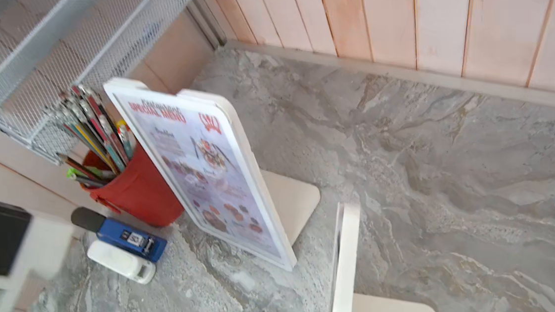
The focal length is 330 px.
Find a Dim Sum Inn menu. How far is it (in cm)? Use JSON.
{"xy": [187, 129], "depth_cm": 29.4}
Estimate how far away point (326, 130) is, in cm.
48.6
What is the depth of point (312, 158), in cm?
47.2
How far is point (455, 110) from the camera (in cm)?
42.3
